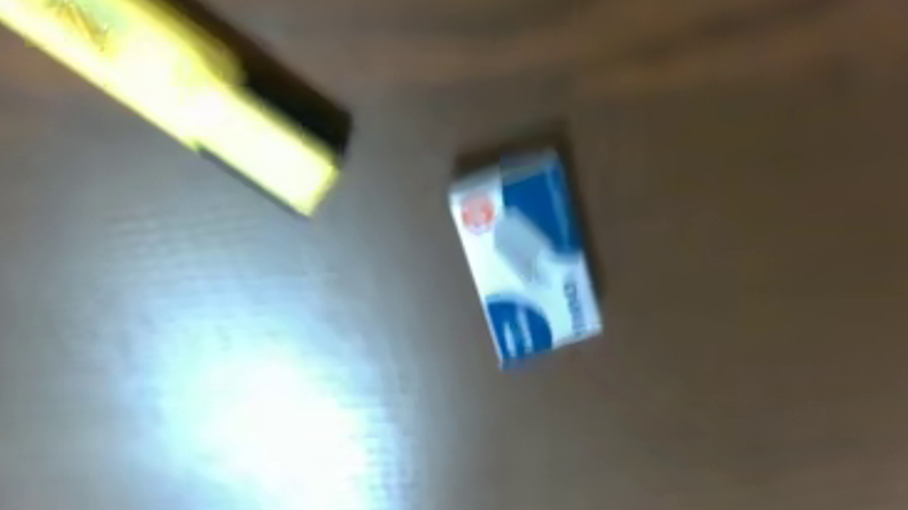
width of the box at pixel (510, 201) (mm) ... 31
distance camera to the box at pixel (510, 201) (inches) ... 8.4
